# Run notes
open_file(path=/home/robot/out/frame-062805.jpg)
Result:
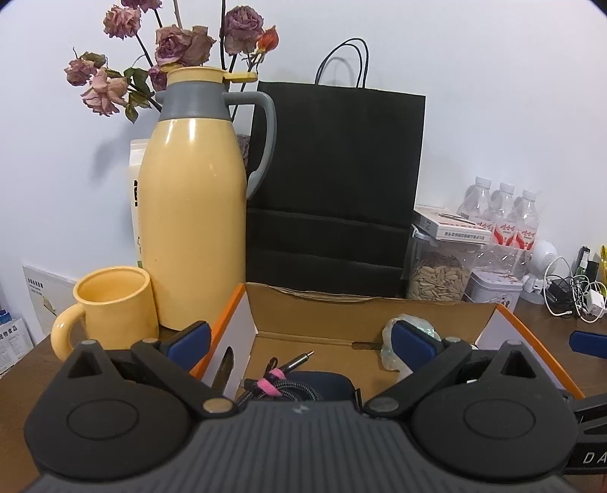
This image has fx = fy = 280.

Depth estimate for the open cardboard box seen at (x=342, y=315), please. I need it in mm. Roughly 315 millimetres.
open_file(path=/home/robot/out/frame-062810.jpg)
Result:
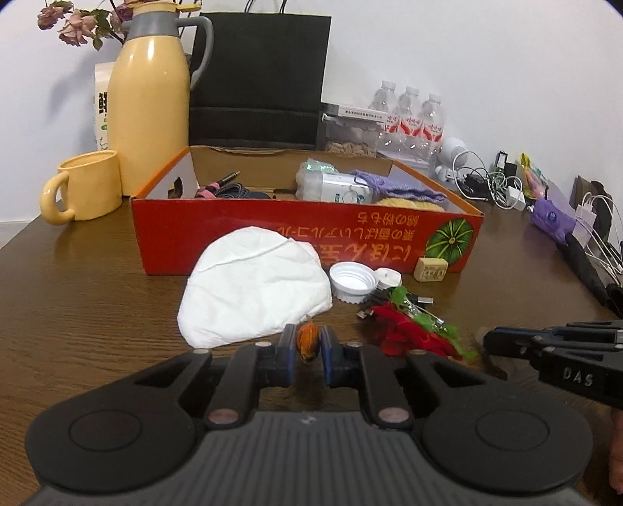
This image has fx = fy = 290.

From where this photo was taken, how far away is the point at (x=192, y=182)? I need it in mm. I'd estimate 378 millimetres.
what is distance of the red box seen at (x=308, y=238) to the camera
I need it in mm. 234 millimetres.
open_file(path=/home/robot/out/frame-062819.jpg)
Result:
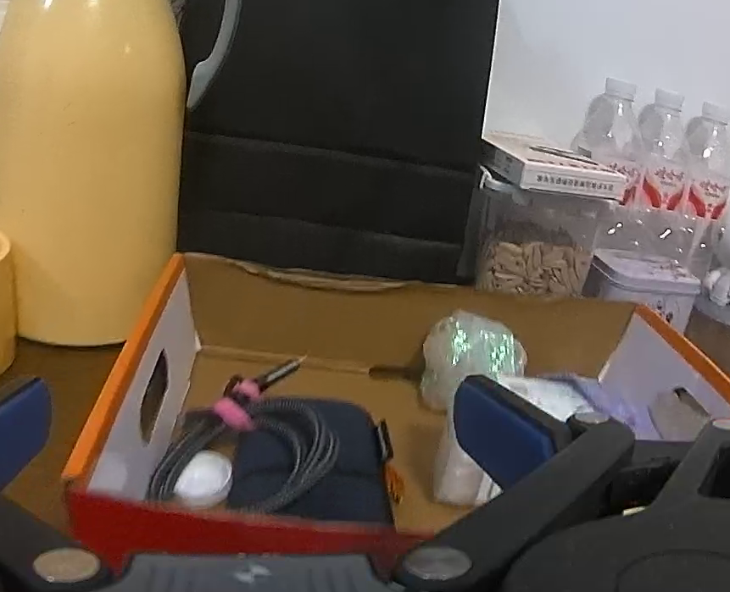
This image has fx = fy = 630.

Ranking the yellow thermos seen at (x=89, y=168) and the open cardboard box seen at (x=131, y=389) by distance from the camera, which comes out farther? The yellow thermos is the farther one.
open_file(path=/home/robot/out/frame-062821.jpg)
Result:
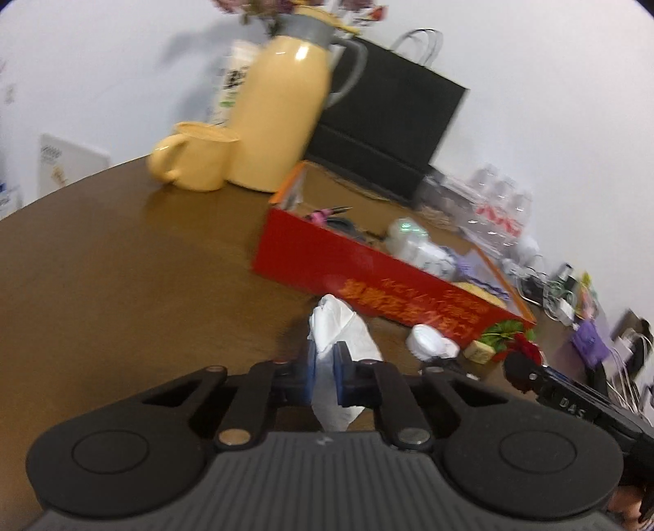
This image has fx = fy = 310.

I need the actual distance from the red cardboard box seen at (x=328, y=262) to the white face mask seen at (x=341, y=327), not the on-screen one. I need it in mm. Best guess: 130 millimetres.
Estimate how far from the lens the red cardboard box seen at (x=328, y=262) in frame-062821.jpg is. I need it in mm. Close to 271 millimetres.
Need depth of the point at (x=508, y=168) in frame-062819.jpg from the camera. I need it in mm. That's 490 millimetres.
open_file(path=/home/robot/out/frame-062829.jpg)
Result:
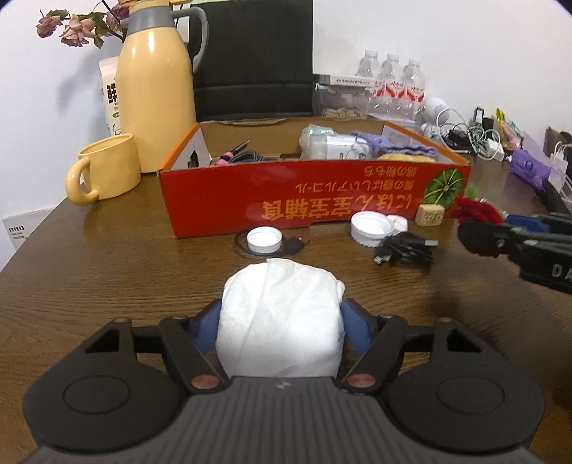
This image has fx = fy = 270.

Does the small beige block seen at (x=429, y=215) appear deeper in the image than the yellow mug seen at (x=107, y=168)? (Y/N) N
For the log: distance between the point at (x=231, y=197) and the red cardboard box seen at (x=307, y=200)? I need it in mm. About 68 millimetres.
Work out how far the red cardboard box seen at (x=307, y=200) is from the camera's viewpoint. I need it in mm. Close to 239 millimetres.
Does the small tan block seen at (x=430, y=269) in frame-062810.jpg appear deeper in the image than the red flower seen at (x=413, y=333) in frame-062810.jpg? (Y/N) Y
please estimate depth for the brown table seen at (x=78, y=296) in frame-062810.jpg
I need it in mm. Estimated at 189 millimetres.
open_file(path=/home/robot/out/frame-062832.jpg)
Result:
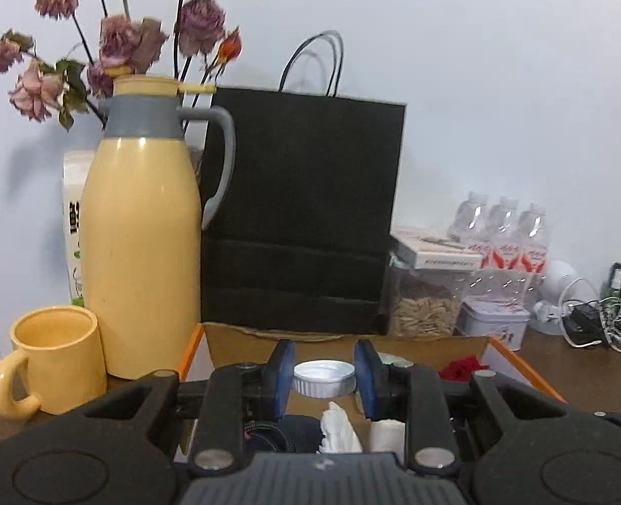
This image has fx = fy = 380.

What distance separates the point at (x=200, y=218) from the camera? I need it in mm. Depth: 387 millimetres.
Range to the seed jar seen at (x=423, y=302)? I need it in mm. The camera is 497 millimetres from the seed jar seen at (x=423, y=302).
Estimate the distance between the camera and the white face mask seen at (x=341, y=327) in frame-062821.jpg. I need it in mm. The depth is 146 millimetres.
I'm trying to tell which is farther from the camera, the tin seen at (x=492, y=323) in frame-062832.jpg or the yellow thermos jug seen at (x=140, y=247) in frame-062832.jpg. It would be the tin.
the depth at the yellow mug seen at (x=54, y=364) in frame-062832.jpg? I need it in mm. I'd estimate 267 millimetres.
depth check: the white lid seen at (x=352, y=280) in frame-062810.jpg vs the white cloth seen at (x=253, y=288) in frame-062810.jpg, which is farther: The white lid lies farther out.
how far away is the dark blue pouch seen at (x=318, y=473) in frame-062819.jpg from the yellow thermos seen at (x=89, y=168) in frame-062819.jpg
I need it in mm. The distance is about 233 millimetres.
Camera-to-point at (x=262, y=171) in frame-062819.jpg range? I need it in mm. Its depth is about 507 millimetres.
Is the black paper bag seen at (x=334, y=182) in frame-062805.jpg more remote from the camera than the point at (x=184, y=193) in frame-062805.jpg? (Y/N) Y
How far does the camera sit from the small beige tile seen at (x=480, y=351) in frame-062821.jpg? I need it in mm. Approximately 305 millimetres.
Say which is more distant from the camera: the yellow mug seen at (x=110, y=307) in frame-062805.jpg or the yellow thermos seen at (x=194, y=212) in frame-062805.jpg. The yellow thermos sits farther back.
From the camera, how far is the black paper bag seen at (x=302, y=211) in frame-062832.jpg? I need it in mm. 484 millimetres, roughly.
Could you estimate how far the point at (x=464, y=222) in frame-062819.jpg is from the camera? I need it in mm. Maybe 527 millimetres.
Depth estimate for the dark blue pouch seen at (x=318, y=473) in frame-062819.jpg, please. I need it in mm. It's roughly 250 millimetres from the lens.
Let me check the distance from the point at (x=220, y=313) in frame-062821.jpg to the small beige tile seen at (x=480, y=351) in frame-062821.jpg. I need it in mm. The distance is about 274 millimetres.
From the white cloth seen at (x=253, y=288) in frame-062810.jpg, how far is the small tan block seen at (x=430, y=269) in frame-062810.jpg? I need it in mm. It's about 170 millimetres.
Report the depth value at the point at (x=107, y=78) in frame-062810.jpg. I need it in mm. I'd say 341 millimetres.
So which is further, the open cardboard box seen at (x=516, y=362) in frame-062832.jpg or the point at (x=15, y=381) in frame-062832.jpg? My answer is the open cardboard box seen at (x=516, y=362) in frame-062832.jpg.
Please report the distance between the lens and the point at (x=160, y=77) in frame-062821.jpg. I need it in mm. Maybe 593 millimetres.
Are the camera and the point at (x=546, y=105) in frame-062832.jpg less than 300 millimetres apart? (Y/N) N
